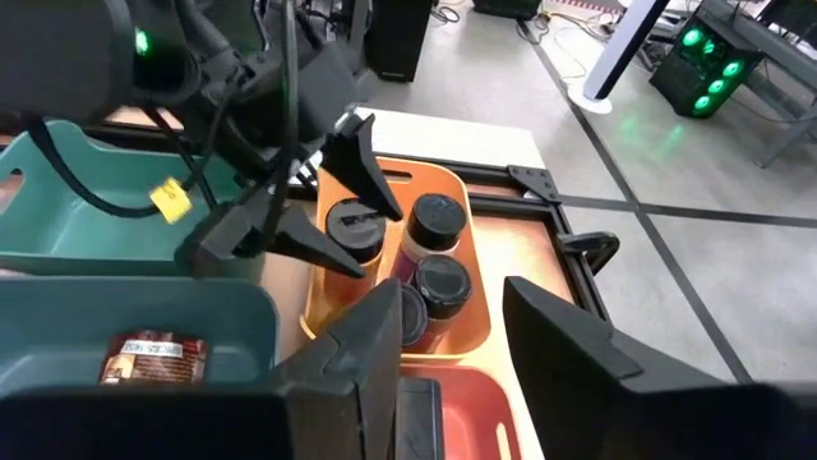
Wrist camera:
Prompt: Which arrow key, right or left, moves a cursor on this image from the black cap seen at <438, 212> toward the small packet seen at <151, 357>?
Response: Left.

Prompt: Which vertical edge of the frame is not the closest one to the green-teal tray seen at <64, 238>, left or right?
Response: Right.

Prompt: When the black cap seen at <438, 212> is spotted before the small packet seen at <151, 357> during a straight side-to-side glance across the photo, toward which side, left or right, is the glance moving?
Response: Left.

